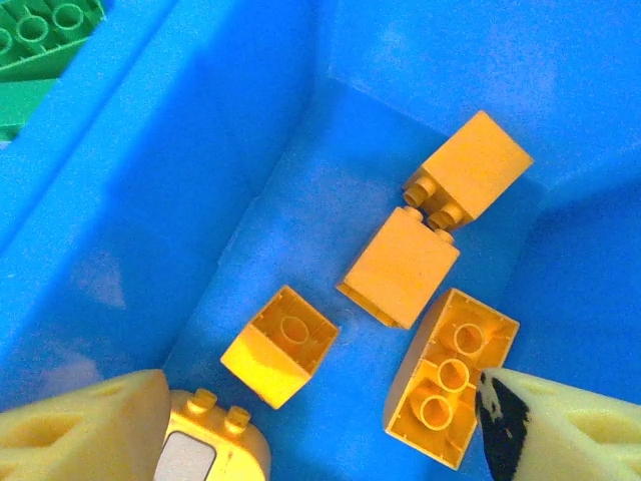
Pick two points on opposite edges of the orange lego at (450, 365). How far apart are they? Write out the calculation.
Physical size ≈ 6.3 cm
Edge pixels: (415, 448), (479, 301)
Apparent size = √((479 - 415)² + (448 - 301)²) = 160 px
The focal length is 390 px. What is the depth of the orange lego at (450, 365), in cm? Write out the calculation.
Depth = focal length × physical size / apparent size = 390 × 6.3 / 160 = 15.4 cm
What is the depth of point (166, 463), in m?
0.137
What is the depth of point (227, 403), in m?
0.172
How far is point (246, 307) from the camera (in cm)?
17.9
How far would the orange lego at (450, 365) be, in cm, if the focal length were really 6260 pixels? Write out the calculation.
Depth = focal length × physical size / apparent size = 6260 × 6.3 / 160 = 246.5 cm
